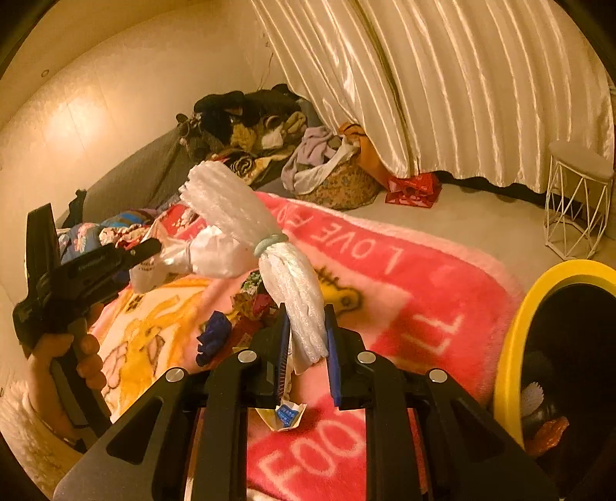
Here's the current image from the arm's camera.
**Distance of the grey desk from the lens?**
not visible

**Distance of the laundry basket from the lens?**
around 137.5 cm

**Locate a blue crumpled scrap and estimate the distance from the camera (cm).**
[213, 335], 24.6 cm

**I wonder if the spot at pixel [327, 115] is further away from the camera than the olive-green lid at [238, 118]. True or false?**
no olive-green lid in view

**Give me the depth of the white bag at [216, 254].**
around 19.9 cm

